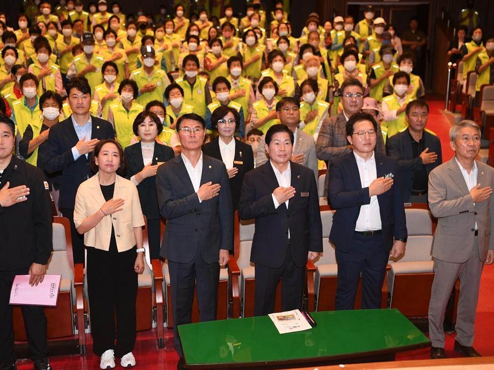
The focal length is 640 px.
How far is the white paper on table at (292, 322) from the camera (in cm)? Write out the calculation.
Edge pixels: (268, 315), (311, 328)
Real size ≈ 26.6 cm
Size in the image = √((311 − 268)² + (328 − 315)²) = 45 px
Depth = focal length × real size / size in the image = 640 × 26.6 / 45 = 378.3 cm
